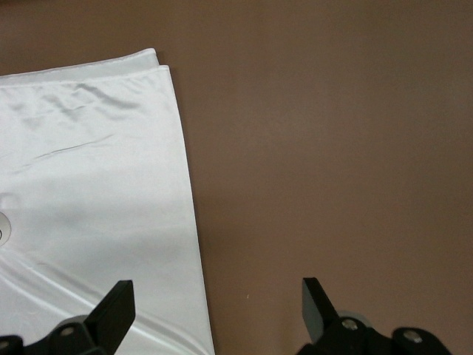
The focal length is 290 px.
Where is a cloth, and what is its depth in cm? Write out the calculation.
Location: (96, 196)
Endpoints: (11, 225), (191, 200)
Size in pixels = √((191 − 11)² + (225 − 200)²) = 182 px
True size ≈ 40.4 cm
Depth = focal length × true size / size in pixels = 290 × 40.4 / 182 = 64.4 cm
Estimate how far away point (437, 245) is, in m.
0.643
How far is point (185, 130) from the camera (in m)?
0.617
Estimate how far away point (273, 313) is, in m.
0.653
